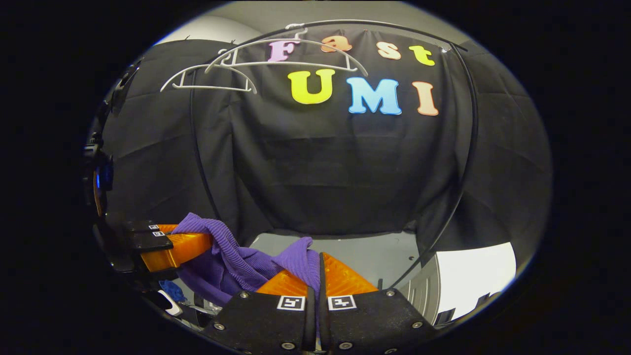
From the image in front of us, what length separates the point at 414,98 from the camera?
74.2 centimetres

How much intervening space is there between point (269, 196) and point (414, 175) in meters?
1.057

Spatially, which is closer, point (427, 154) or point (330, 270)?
point (330, 270)

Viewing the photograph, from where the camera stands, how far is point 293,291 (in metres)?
0.075

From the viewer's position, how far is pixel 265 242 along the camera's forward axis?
116.3 centimetres

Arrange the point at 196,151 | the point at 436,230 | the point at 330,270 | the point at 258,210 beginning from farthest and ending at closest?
the point at 258,210, the point at 436,230, the point at 196,151, the point at 330,270

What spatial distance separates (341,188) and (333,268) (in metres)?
0.953

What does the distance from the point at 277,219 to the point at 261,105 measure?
0.995m

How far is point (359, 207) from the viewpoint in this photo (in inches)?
42.57

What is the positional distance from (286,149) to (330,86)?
22.09 inches

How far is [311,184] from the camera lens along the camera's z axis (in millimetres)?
1062

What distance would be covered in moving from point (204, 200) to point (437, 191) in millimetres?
1560

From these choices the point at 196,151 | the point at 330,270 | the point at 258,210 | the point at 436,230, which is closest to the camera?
the point at 330,270

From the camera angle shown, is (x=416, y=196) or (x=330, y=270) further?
(x=416, y=196)

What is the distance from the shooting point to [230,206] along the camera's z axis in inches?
38.83

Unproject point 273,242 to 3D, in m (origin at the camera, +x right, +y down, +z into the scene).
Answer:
(-0.354, 0.564, 1.168)

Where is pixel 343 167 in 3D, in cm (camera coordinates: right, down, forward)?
(17.2, -10.0, 99.1)

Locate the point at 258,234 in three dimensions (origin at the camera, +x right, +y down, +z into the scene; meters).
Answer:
(-0.505, 0.519, 1.225)

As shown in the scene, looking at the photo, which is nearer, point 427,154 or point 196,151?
point 196,151

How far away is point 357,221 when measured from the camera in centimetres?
113.3

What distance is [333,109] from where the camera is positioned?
88.2cm

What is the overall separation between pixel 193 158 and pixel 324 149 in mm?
807

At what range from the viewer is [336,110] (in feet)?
2.885
